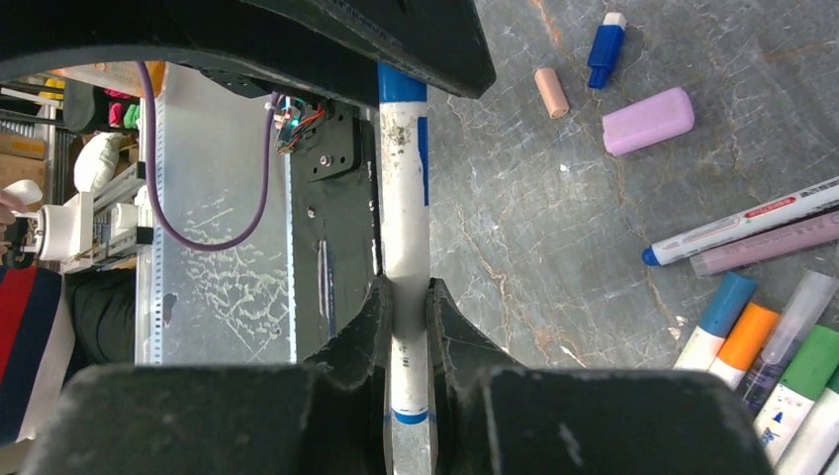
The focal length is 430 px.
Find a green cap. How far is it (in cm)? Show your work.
Location: (813, 363)
Edges: (797, 392), (834, 331)
Apparent span = sqrt((834 - 797)**2 + (392 - 331)**2) = 71 px
Real span ~ 2.9 cm
Distance from the camera = focal length * real span / apparent span = 430 * 2.9 / 71 = 17.6 cm
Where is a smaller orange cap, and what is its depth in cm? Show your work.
Location: (750, 333)
Edges: (731, 365), (765, 308)
Apparent span = sqrt((765 - 731)**2 + (365 - 308)**2) = 66 px
Real span ~ 3.0 cm
Distance from the camera = focal length * real span / apparent span = 430 * 3.0 / 66 = 19.5 cm
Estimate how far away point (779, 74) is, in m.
0.199
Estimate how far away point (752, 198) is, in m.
0.203
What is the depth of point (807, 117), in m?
0.192
